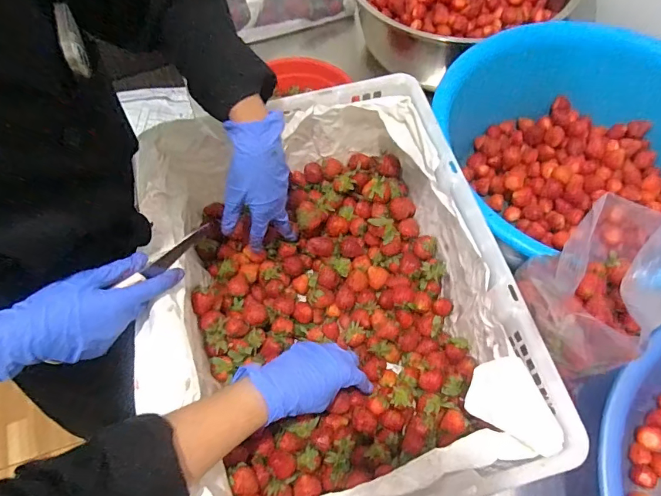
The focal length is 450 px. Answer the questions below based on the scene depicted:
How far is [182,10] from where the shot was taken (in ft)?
1.60

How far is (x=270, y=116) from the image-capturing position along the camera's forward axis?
0.46 m

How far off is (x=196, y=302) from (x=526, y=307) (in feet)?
1.16

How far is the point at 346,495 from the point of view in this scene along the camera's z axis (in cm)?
36.0

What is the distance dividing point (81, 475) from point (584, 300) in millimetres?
431

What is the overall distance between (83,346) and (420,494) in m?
0.31

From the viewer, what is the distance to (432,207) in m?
0.55

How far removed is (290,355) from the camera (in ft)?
1.41

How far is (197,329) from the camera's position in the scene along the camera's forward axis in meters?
0.51

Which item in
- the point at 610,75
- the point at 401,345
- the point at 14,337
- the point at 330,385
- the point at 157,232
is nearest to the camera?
the point at 14,337

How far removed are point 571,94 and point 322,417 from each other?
61.6 cm

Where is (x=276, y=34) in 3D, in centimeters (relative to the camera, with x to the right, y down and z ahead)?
(-9.8, -38.7, 87.4)

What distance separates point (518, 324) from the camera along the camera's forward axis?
1.402ft

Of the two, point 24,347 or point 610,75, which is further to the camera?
point 610,75

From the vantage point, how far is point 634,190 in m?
0.63

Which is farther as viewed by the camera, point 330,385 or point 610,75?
point 610,75

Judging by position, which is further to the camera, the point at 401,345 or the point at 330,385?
the point at 401,345

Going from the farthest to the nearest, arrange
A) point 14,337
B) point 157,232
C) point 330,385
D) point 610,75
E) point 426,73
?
point 426,73, point 610,75, point 157,232, point 330,385, point 14,337

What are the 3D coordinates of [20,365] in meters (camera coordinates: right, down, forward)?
(-0.254, 0.098, 0.370)

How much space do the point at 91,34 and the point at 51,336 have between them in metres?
0.28

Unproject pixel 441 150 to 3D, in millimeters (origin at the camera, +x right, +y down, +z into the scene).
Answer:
(126, -107, 520)

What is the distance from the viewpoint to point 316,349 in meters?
0.44

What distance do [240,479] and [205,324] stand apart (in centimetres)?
17.6
